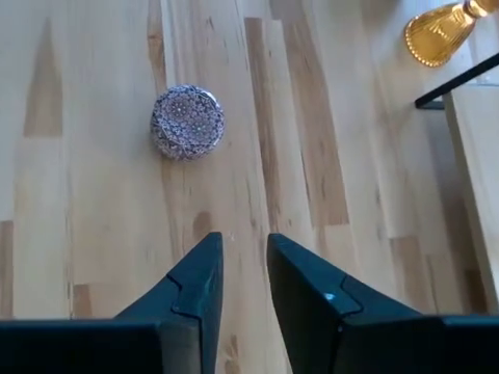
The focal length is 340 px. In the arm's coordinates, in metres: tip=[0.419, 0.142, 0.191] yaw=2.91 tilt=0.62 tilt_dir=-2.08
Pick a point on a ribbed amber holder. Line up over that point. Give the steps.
Ribbed amber holder: at (437, 31)
Spot straight below the gripper: (188, 260)
Gap right in the picture ≈ 0.286 m
Gap up in the picture ≈ 0.266 m
Picture right, in the arm's axes = (cos(yaw), sin(yaw)) = (cos(2.91), sin(2.91)) = (-0.973, 0.230)
Picture up, in the arm's axes = (-sin(yaw), cos(yaw)) = (-0.230, -0.973)
Move = gap right × picture right + gap up × picture up = 0.286 × (-0.973, 0.230) + 0.266 × (-0.230, -0.973) = (-0.339, -0.193) m
Target = tip + move = (0.419, 0.142) + (-0.339, -0.193) = (0.080, -0.051) m
Length of the move = √((-0.339)² + (-0.193)²) = 0.390 m
Lined up before moving (within 0.02 m)? 0.390 ≥ 0.02, so no
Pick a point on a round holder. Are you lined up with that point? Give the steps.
Round holder: at (187, 114)
Spot straight below the gripper: (188, 260)
Gap right in the picture ≈ -0.008 m
Gap up in the picture ≈ 0.118 m
Picture right, in the arm's axes = (cos(yaw), sin(yaw)) = (cos(2.91), sin(2.91)) = (-0.973, 0.230)
Picture up, in the arm's axes = (-sin(yaw), cos(yaw)) = (-0.230, -0.973)
Move = gap right × picture right + gap up × picture up = -0.008 × (-0.973, 0.230) + 0.118 × (-0.230, -0.973) = (-0.019, -0.117) m
Target = tip + move = (0.419, 0.142) + (-0.019, -0.117) = (0.400, 0.025) m
Length of the move = √((-0.019)² + (-0.117)²) = 0.119 m
Lined up (within 0.02 m)? 0.119 ≥ 0.02, so no
